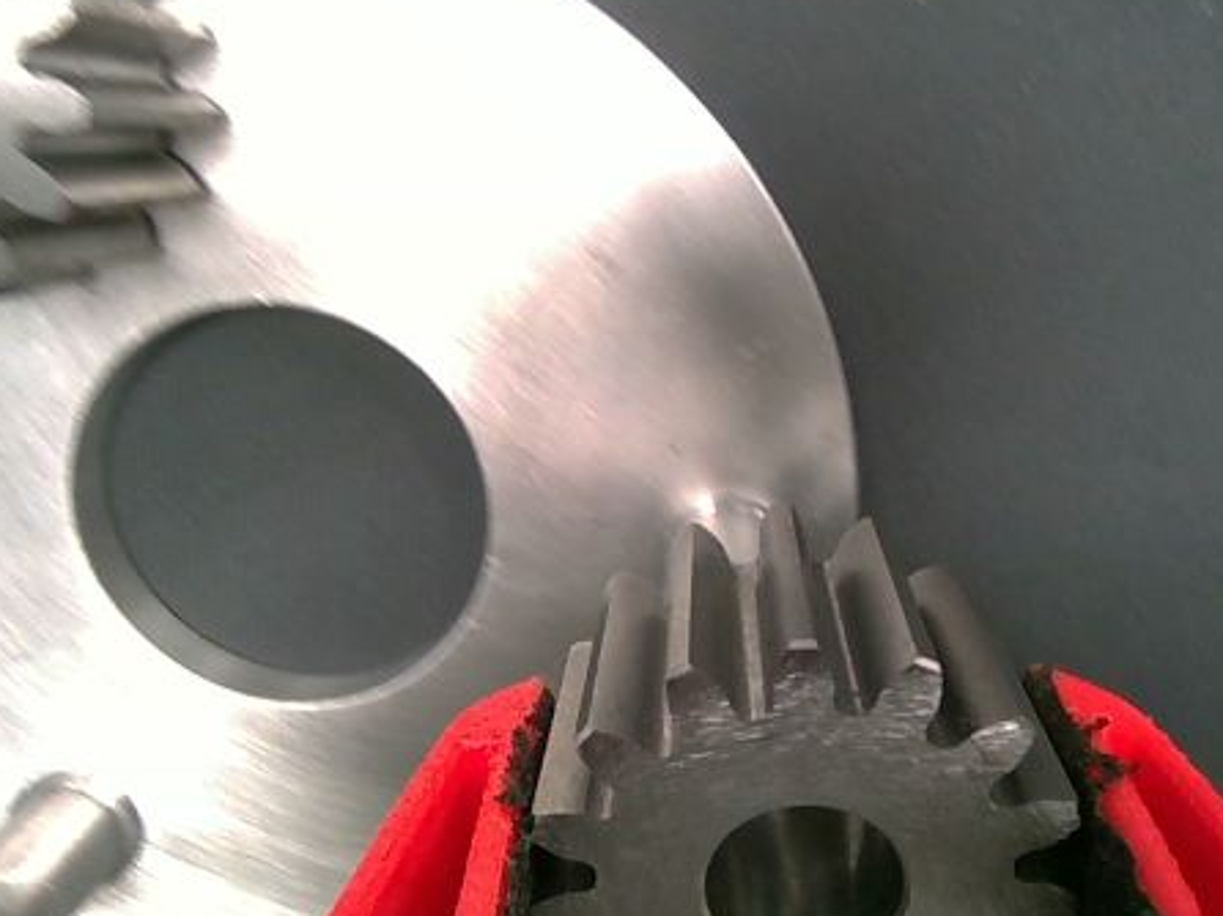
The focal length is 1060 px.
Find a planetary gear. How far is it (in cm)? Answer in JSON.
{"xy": [804, 780], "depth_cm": 7.6}
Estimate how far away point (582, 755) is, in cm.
7.6
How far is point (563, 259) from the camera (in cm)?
11.9
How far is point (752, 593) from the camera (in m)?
0.088
